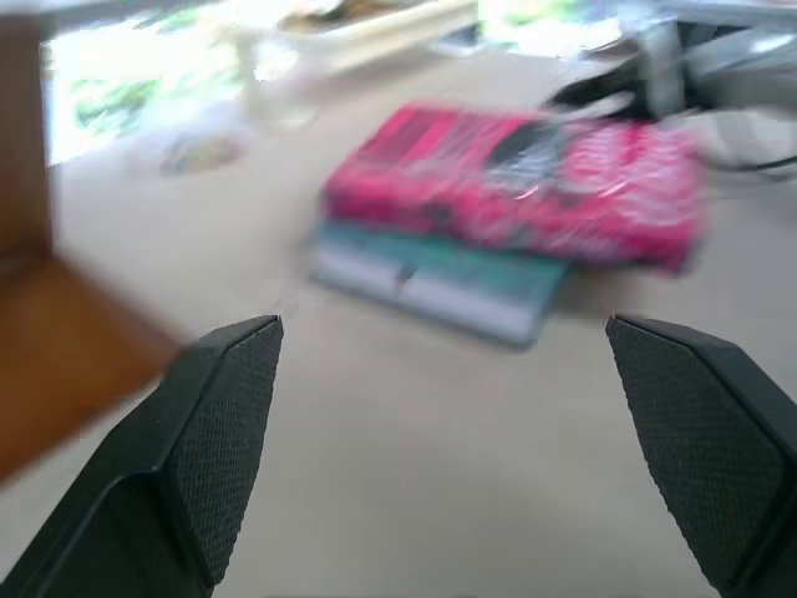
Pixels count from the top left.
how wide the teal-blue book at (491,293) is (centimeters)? Around 5.1cm
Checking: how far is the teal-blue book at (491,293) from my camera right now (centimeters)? Around 28.1cm
